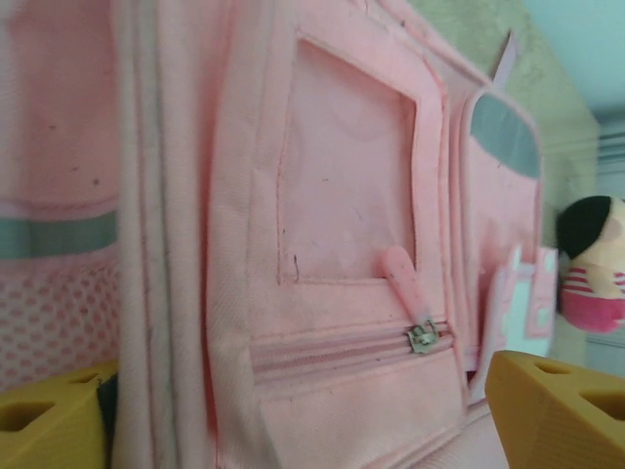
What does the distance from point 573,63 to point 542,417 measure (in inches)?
28.14

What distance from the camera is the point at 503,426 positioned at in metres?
0.087

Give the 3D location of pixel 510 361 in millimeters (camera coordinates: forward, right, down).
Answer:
(83, 44, 28)

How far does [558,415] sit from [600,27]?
662mm

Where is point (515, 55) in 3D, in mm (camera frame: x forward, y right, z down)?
(425, 233, -199)

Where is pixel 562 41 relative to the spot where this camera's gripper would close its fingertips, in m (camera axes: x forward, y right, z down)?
(0.465, 0.375, -0.317)

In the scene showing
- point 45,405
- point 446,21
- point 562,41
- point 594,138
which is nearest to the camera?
point 45,405

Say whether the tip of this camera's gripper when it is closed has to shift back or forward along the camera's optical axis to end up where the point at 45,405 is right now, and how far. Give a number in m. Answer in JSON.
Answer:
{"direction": "back", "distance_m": 0.023}

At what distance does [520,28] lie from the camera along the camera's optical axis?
0.436 m

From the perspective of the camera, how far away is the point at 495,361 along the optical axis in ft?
0.295

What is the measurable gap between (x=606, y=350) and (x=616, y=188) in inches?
11.37

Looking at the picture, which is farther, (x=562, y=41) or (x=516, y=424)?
(x=562, y=41)

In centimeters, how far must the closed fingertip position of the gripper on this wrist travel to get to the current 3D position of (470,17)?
38.6

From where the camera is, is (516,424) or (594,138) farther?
(594,138)

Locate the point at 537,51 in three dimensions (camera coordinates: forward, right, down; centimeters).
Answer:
(47.1, 28.7, -22.6)

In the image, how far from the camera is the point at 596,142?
0.657m

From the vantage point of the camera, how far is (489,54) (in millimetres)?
384

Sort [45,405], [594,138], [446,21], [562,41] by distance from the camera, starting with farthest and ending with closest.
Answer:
[594,138] → [562,41] → [446,21] → [45,405]

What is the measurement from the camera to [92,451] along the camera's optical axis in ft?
0.242

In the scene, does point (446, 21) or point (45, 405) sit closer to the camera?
point (45, 405)

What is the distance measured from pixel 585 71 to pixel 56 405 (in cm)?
79.5

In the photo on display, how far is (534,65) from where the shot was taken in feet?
1.529

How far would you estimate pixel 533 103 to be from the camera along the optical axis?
464mm

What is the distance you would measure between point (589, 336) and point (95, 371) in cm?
81.6

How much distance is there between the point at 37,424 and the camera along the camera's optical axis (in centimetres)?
6.3

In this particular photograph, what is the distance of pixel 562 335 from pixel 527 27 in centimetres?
41.1
